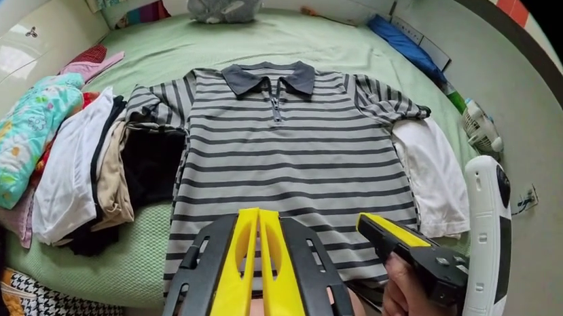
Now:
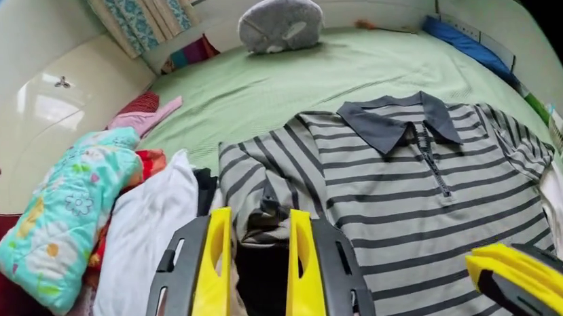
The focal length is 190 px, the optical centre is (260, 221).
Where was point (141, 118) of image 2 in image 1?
[88, 67]
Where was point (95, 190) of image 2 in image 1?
[49, 114]
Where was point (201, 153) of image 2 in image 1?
[124, 92]
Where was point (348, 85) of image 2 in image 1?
[247, 54]
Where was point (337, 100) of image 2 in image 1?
[230, 63]
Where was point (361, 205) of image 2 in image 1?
[207, 121]
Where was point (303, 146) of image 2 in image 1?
[189, 89]
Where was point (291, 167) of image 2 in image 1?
[174, 100]
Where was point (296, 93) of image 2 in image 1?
[205, 57]
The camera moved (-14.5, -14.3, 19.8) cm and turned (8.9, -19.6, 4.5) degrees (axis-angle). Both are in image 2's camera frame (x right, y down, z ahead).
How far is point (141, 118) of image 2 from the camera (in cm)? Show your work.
Match in image 1: (88, 67)
Lens distortion: too large to triangulate
Estimated depth ~ 68.1 cm
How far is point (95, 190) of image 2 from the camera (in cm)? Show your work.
Match in image 1: (49, 114)
Lens distortion: too large to triangulate
Estimated depth ~ 33.1 cm
